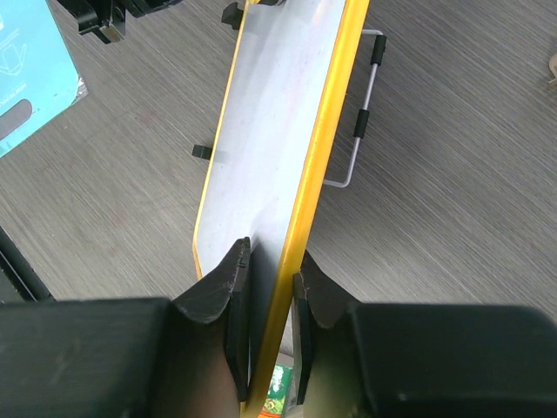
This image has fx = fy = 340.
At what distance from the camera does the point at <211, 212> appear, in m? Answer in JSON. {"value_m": 0.318}
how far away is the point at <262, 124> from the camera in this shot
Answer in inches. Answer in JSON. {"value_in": 7.3}
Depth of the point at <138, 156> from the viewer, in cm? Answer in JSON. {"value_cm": 41.5}
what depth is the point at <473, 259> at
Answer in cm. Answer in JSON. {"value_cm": 31.9}
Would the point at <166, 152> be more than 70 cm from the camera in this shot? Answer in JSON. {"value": false}
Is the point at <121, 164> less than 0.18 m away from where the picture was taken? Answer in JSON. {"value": false}
